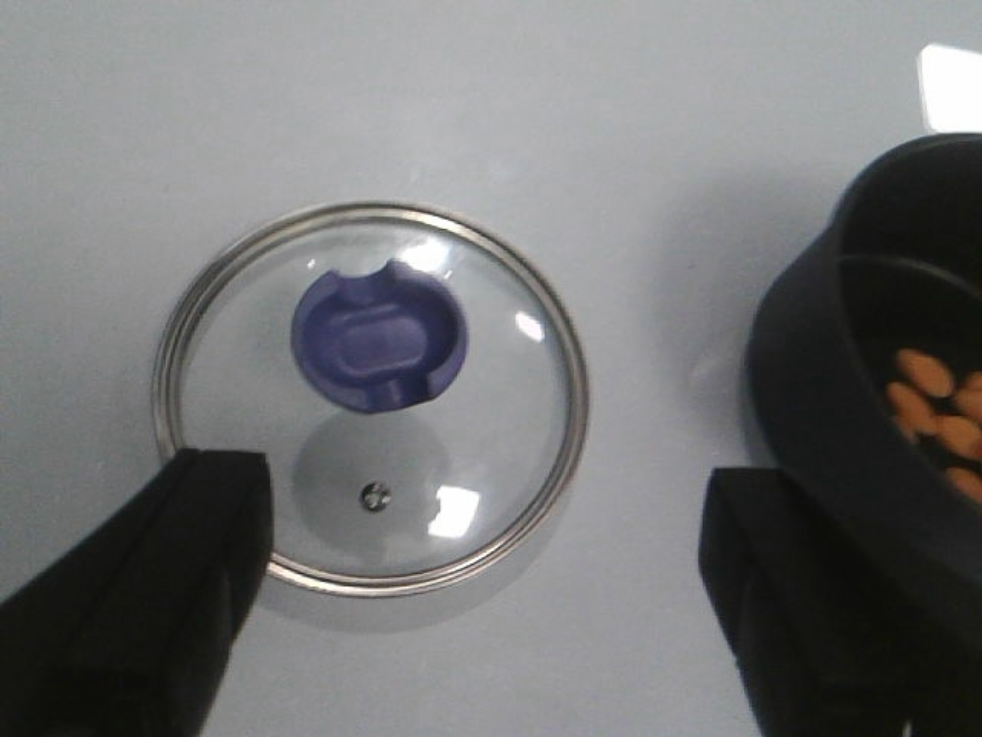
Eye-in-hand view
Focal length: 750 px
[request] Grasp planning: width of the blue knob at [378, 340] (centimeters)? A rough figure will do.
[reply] 6 centimeters
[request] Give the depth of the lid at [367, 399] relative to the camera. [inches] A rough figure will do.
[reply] 10 inches
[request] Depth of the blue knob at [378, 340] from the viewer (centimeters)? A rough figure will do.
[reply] 26 centimeters
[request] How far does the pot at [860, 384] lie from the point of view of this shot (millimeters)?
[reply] 245 millimeters
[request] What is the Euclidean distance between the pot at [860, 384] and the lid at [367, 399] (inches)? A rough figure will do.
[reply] 6 inches
